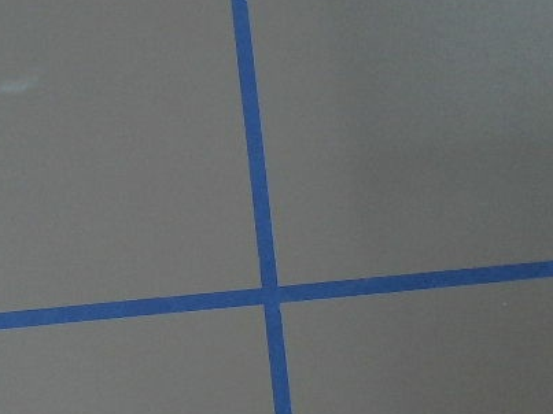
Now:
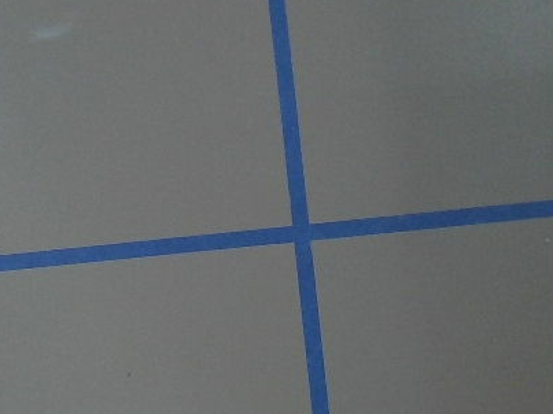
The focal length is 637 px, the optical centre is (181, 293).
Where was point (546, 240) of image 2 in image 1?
[503, 303]
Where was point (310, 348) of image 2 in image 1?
[279, 410]
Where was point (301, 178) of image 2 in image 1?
[269, 241]
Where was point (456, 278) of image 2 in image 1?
[419, 341]
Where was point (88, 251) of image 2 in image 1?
[55, 312]
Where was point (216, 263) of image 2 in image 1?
[185, 325]
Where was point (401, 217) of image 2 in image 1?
[367, 280]
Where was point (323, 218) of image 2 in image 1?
[291, 281]
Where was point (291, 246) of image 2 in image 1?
[260, 307]
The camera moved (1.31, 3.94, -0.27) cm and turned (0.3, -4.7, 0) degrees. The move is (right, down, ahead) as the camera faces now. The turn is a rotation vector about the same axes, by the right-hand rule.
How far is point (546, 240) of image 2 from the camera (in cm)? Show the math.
Match in image 1: (503, 303)
Lens distortion: small
Without the rotation = (503, 303) rotated by (-0.3, 4.7, 0) degrees = (572, 307)
Parallax in y = 307 − 240 = 67 px
Pixels from centre = 307 − 293 = 14 px
Depth = (focal length × move down − pixels from centre × move ahead) ÷ parallax = (637 × 3.94 − 14 × (-0.27)) ÷ 67 = (2509.78 − (-3.78)) ÷ 67 = 2513.56 ÷ 67 = 37.5 cm
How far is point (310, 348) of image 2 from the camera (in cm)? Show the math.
Match in image 1: (279, 410)
Lens distortion: small
Without the rotation = (279, 410) rotated by (-0.3, 4.7, 0) degrees = (333, 415)
Parallax in y = 415 − 348 = 67 px
Pixels from centre = 415 − 293 = 122 px
Depth = (focal length × move down − pixels from centre × move ahead) ÷ parallax = (637 × 3.94 − 122 × (-0.27)) ÷ 67 = (2509.78 − (-32.94)) ÷ 67 = 2542.72 ÷ 67 = 38.0 cm
